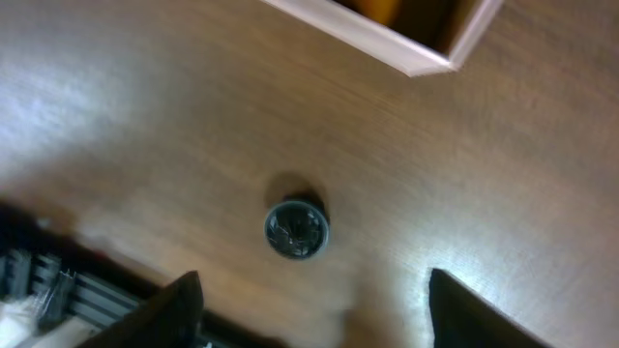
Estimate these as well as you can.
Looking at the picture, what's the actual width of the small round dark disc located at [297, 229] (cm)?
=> approximately 5.0 cm
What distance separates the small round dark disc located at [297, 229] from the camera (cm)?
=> approximately 24.6 cm
